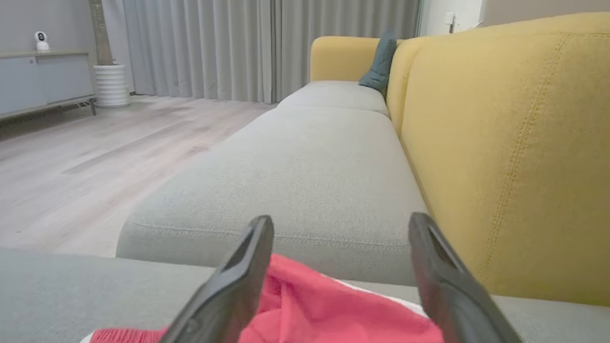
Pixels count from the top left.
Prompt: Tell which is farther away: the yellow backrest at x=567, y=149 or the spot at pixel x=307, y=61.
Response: the spot at pixel x=307, y=61

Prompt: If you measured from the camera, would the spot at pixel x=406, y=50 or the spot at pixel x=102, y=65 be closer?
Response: the spot at pixel x=406, y=50

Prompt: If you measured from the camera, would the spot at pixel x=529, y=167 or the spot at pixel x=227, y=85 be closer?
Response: the spot at pixel x=529, y=167

